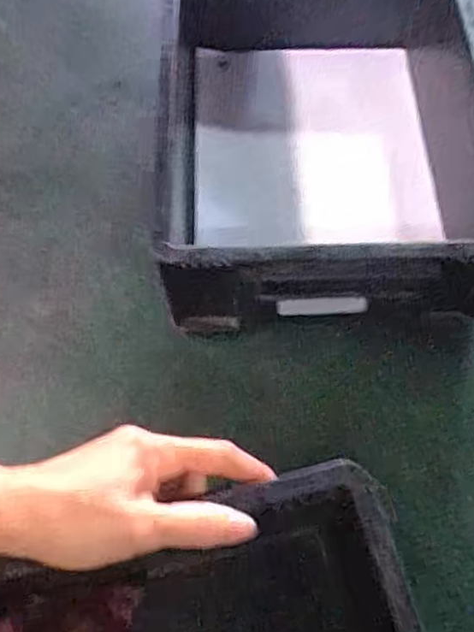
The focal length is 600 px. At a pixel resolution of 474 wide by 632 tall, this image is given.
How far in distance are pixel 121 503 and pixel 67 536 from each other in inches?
1.13

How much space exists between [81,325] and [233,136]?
0.714 feet

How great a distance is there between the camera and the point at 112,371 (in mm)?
464

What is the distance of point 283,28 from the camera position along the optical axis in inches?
23.40

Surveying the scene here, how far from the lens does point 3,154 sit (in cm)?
56.2

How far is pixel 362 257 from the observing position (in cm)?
37.6

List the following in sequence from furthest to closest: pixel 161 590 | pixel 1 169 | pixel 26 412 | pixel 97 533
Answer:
pixel 1 169
pixel 26 412
pixel 161 590
pixel 97 533

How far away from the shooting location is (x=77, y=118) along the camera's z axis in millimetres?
587

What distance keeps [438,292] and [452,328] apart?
0.098 ft

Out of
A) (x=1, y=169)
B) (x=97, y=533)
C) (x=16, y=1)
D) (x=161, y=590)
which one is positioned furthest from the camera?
(x=16, y=1)

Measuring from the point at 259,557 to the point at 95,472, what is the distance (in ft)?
0.487

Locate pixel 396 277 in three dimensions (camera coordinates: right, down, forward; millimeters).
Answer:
(104, -25, 392)

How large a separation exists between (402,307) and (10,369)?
0.308 metres

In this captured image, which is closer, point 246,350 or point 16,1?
point 246,350

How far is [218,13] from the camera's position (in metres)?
0.573

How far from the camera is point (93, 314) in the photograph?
0.488m

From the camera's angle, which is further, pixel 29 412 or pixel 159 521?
pixel 29 412

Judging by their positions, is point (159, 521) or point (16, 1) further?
point (16, 1)

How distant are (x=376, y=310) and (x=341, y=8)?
31.3cm

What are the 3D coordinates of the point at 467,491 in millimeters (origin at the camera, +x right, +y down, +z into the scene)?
(161, 122, 416)

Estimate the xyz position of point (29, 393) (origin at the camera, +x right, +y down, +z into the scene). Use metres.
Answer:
(-0.160, 0.060, 0.461)

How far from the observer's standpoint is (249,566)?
1.258 ft

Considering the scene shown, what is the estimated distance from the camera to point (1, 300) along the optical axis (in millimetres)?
500
